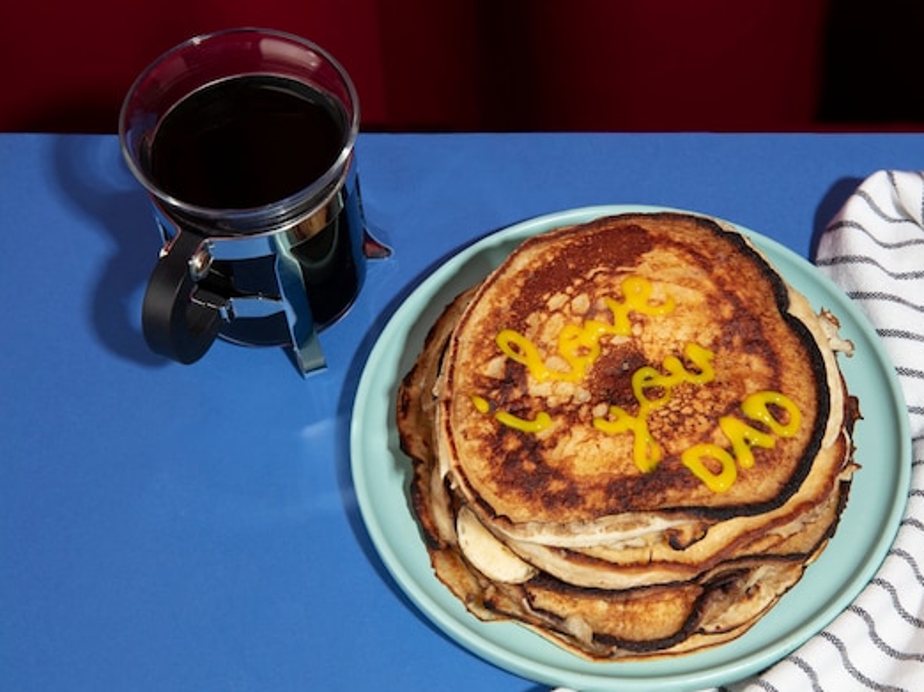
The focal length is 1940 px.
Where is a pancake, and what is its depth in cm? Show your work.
Position in the image: (627, 436)
Edge pixels: (425, 538), (836, 333)
Apparent size = √((836 − 425)² + (538 − 333)²) = 459 px
True size ≈ 18.8 cm
Distance = focal length × true size ÷ apparent size = 1940 × 18.8 ÷ 459 = 79.5 cm
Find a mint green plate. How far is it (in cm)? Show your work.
Position in the image: (659, 673)
Edge pixels: (351, 455), (898, 524)
Apparent size = √((898 − 351)² + (524 − 455)²) = 551 px
True size ≈ 23.5 cm
Distance = focal length × true size ÷ apparent size = 1940 × 23.5 ÷ 551 = 82.7 cm
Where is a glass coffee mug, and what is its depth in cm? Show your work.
Position in the image: (246, 192)
Edge pixels: (236, 29), (257, 344)
Apparent size = √((257 − 236)² + (344 − 29)²) = 316 px
True size ≈ 13.7 cm
Distance = focal length × true size ÷ apparent size = 1940 × 13.7 ÷ 316 = 84.1 cm
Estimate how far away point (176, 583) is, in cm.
85.0
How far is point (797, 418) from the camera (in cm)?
79.1
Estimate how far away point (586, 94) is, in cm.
118.6
